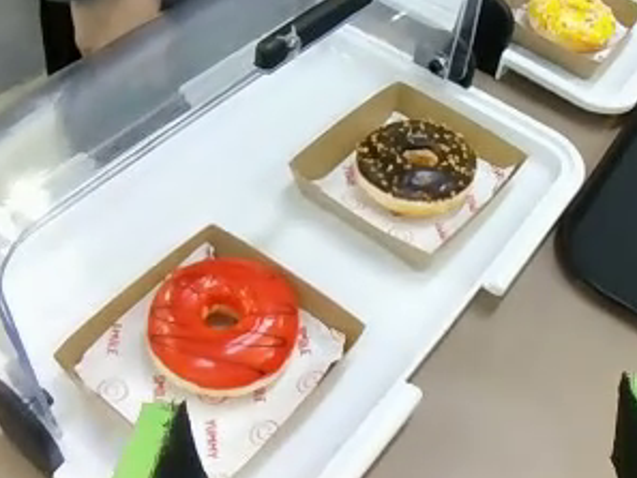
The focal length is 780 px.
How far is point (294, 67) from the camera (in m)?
0.69
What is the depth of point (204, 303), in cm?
46.2
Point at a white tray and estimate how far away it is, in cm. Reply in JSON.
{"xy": [221, 172], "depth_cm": 59.3}
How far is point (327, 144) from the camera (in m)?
0.59
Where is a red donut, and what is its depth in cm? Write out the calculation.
Pixel: (226, 314)
Opposite edges: (149, 327), (299, 327)
Size in the image = 299 - 149 = 150 px
True size: about 9.1 cm
Distance from the camera = focal length * true size / size in the image = 780 * 9.1 / 150 = 47.3 cm
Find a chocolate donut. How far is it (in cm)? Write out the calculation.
Pixel: (417, 163)
Opposite edges: (359, 168), (475, 168)
Size in the image = 475 - 359 = 116 px
True size: about 8.7 cm
Distance from the camera = focal length * true size / size in the image = 780 * 8.7 / 116 = 58.5 cm
